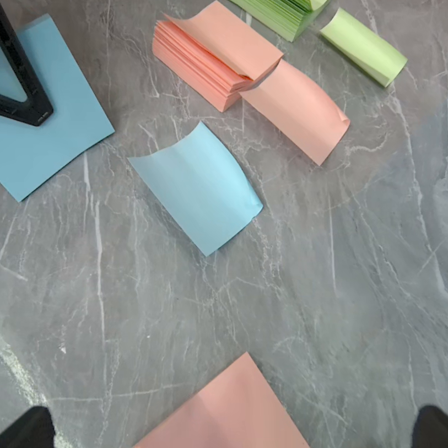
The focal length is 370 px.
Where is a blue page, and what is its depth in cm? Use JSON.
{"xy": [198, 187], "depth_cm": 25.5}
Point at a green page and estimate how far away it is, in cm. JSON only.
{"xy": [365, 46], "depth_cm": 31.3}
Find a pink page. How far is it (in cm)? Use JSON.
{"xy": [297, 112], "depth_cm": 29.6}
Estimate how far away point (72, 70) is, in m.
0.229
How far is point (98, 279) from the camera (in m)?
0.227
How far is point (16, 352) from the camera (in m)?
0.206
